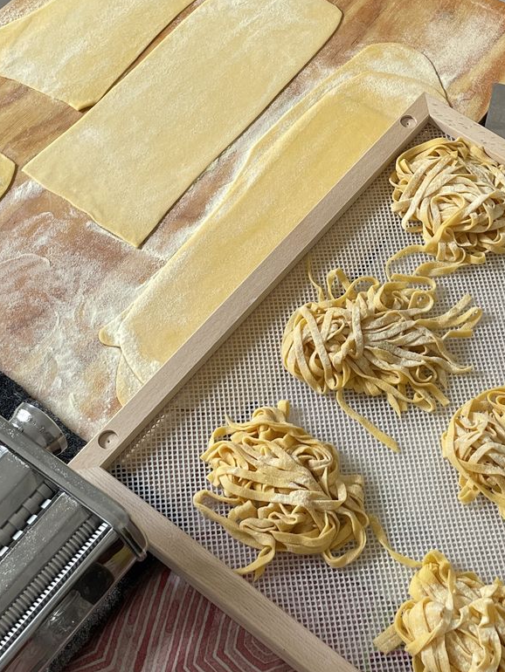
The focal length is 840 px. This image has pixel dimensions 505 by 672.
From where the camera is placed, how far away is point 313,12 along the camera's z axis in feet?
5.07

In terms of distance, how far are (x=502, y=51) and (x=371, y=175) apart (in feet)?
1.59

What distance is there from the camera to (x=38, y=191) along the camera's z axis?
1356 mm

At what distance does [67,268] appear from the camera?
1281mm

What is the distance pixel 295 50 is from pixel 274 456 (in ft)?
2.78

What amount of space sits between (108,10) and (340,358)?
2.98ft

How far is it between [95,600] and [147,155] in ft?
2.62

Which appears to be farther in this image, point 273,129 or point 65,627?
point 273,129

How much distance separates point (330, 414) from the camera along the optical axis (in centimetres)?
102

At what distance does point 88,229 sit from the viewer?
4.32 ft

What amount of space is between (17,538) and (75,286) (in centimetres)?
54

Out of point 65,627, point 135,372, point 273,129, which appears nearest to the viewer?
point 65,627

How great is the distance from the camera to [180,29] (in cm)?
153

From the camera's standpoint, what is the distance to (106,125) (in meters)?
1.42

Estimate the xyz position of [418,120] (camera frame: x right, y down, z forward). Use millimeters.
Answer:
(242, -315, 1229)

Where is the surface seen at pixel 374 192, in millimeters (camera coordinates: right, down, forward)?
(173, -204, 1194)

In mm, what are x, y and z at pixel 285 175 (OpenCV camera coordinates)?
(52, -255, 1346)

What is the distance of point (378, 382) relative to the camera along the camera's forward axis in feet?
3.36

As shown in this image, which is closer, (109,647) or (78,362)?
(109,647)

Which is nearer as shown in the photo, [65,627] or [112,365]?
[65,627]

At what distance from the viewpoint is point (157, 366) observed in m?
1.18

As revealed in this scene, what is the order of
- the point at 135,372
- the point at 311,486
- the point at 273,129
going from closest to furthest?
1. the point at 311,486
2. the point at 135,372
3. the point at 273,129

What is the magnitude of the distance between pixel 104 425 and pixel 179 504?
15 cm
